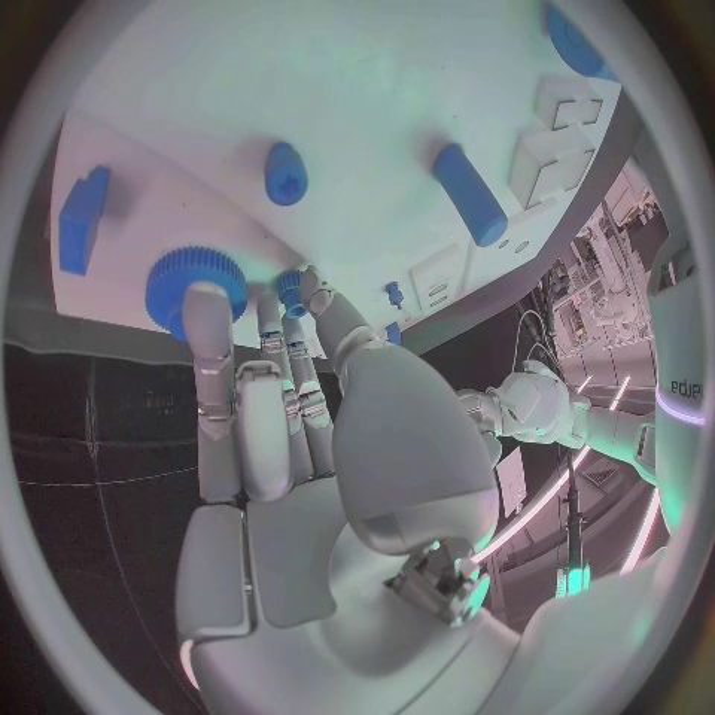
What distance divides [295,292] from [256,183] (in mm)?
68

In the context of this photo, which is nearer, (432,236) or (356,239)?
(356,239)

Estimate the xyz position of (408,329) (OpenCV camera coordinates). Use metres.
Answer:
(0.108, -0.040, 0.363)

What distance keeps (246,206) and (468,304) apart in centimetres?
40.9

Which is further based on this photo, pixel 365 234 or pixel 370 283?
pixel 370 283

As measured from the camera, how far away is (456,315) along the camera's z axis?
0.404 meters

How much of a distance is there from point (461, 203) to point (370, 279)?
105 mm

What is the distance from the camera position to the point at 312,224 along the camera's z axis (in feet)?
0.276

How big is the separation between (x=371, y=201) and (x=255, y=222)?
57 mm

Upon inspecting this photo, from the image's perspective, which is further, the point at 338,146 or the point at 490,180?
the point at 490,180

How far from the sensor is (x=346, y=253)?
11.3 cm

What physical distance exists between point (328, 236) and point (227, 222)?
0.051 metres

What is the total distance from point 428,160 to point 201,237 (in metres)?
0.110

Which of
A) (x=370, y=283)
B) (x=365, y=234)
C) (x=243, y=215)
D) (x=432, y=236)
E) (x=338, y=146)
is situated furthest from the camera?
(x=370, y=283)

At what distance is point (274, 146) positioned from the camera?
0.160 ft

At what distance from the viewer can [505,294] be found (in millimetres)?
406

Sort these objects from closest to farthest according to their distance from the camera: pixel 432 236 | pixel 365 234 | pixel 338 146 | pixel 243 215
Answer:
1. pixel 338 146
2. pixel 243 215
3. pixel 365 234
4. pixel 432 236

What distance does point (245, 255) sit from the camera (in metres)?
0.098

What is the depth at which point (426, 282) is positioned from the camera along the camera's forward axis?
0.633 ft

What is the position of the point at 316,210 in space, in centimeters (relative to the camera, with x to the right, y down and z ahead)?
(-1.5, -5.1, 7.9)

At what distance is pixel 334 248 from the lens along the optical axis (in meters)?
0.105

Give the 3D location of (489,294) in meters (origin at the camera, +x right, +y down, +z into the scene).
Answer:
(0.289, -0.105, 0.353)

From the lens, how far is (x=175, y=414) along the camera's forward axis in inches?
19.20
